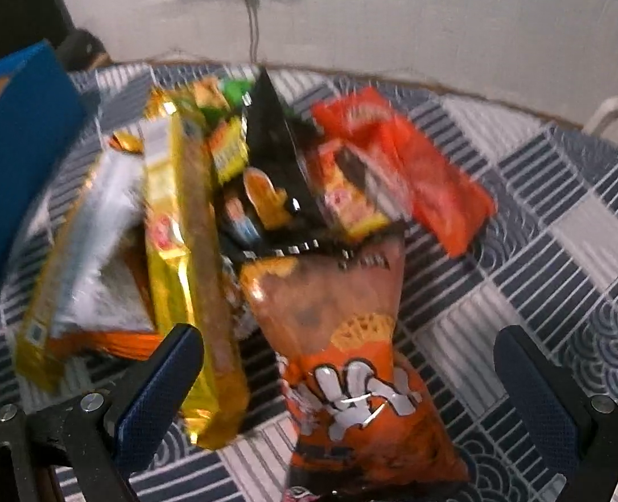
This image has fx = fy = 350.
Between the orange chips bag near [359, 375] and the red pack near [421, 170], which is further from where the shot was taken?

red pack

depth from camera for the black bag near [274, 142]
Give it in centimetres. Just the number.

19.7

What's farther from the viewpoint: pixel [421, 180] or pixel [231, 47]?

pixel [231, 47]

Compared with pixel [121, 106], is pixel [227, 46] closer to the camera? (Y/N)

N

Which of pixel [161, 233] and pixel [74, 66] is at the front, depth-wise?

pixel [161, 233]

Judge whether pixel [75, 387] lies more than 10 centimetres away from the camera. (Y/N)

Y

